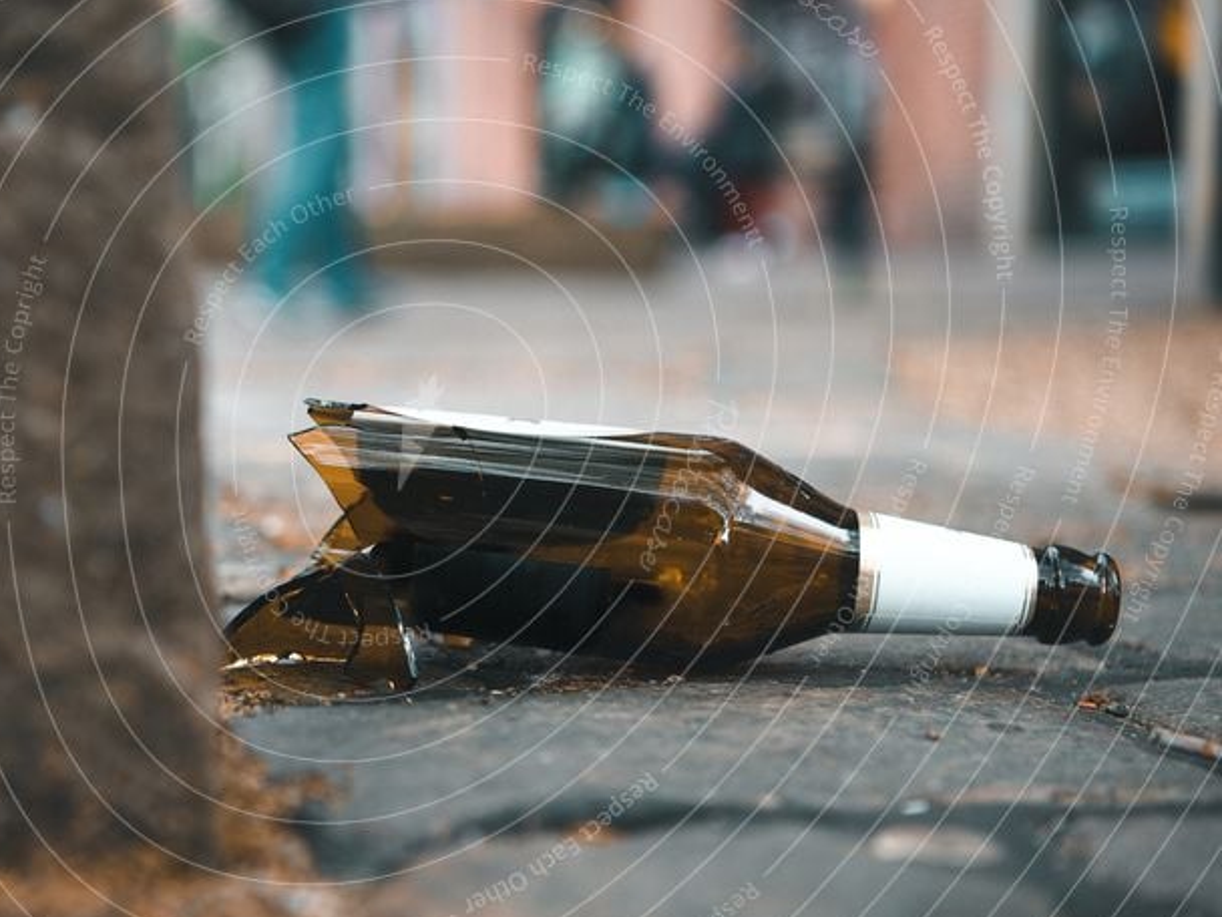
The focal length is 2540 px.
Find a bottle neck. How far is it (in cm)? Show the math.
Pixel: (979, 584)
Endpoints: (859, 570), (1120, 602)
Size in the image = √((1120 - 859)² + (602 - 570)²) = 263 px
Physical size ≈ 7.3 cm
Distance = focal length × physical size / size in the image = 2540 × 7.3 / 263 = 70.5 cm
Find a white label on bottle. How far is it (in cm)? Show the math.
Pixel: (511, 425)
Endpoints: (376, 409), (640, 433)
Size in the image = √((640 - 376)² + (433 - 409)²) = 265 px
Physical size ≈ 7.2 cm
Distance = focal length × physical size / size in the image = 2540 × 7.2 / 265 = 69.0 cm
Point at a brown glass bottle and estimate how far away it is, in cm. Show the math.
Pixel: (622, 554)
Endpoints: (254, 602), (1116, 584)
Size in the image = √((1116 - 254)² + (602 - 584)²) = 862 px
Physical size ≈ 23.8 cm
Distance = focal length × physical size / size in the image = 2540 × 23.8 / 862 = 70.1 cm
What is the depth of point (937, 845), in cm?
59.5
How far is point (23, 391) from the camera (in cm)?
57.3
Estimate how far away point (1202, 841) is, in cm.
60.5
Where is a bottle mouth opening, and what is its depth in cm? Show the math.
Pixel: (1076, 596)
Endpoints: (1076, 549), (1078, 640)
Size in the image = √((1078 - 1076)² + (640 - 549)²) = 91 px
Physical size ≈ 2.5 cm
Distance = focal length × physical size / size in the image = 2540 × 2.5 / 91 = 69.8 cm
